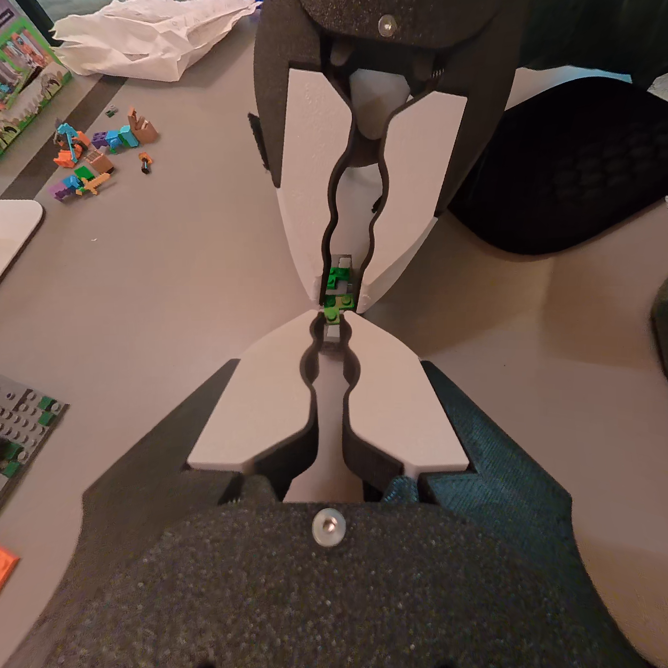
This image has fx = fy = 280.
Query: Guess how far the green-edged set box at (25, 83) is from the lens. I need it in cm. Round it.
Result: Approx. 35 cm.
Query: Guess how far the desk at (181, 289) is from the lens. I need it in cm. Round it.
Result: Approx. 22 cm.
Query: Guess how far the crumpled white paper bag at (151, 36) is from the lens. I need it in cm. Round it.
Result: Approx. 34 cm.
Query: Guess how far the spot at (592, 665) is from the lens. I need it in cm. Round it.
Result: Approx. 4 cm.
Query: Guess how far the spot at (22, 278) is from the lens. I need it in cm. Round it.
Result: Approx. 25 cm.
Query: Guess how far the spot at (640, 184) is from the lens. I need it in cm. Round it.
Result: Approx. 19 cm.
